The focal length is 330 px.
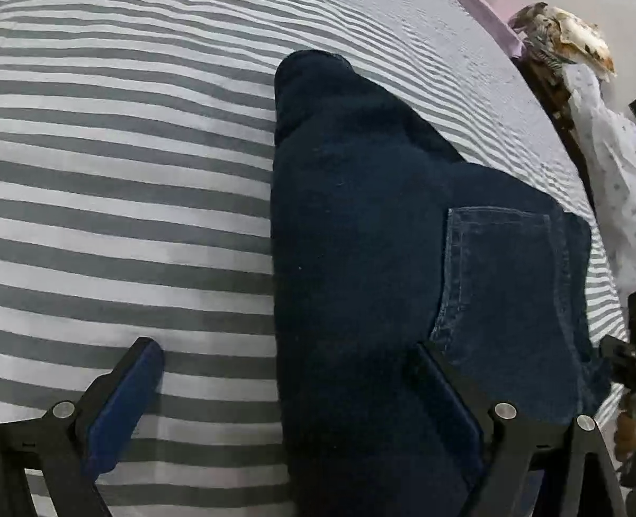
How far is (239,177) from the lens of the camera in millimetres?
140

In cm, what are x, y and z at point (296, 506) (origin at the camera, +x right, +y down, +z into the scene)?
(-0.5, 9.8, 10.2)

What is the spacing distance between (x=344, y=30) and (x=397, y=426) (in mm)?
307

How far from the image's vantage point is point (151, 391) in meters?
0.090

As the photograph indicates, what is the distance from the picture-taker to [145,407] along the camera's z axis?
0.084 m

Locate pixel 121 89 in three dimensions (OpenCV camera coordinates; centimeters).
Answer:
(-9.5, -8.4, 12.4)

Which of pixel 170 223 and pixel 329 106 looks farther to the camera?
pixel 329 106

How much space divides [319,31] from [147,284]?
0.244 metres

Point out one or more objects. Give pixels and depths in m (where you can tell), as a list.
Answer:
- patterned white cloth (623, 167)
- grey-and-white striped bed (61, 167): 0.099 m

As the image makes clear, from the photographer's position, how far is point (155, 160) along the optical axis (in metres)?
0.122

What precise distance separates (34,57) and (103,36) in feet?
0.148

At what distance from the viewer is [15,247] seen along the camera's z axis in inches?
3.19

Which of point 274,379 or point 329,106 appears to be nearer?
point 274,379

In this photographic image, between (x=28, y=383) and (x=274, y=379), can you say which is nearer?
(x=28, y=383)

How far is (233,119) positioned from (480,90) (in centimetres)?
40.2

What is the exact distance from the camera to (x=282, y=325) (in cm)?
11.9

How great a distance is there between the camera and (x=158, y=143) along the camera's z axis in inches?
4.92

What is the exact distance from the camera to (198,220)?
124 millimetres
